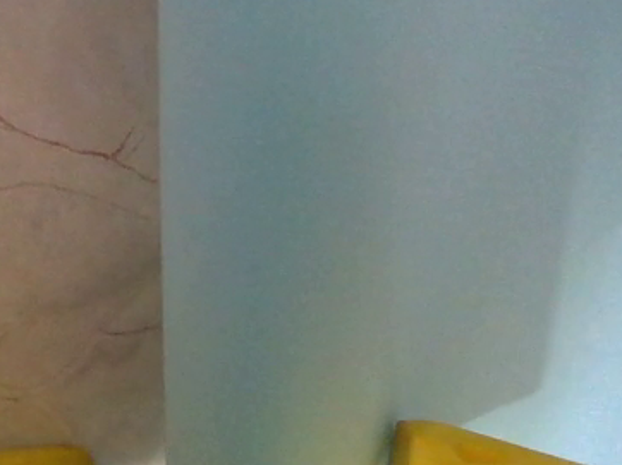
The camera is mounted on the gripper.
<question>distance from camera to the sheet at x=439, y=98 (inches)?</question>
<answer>3 in</answer>
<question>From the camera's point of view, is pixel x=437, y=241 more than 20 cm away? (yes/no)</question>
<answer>no</answer>
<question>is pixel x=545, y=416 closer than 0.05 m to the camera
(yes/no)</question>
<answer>no</answer>
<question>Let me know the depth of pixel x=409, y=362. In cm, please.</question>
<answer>10 cm</answer>
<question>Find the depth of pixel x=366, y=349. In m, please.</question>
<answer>0.09 m</answer>
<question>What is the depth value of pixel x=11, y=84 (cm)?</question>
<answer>7 cm</answer>
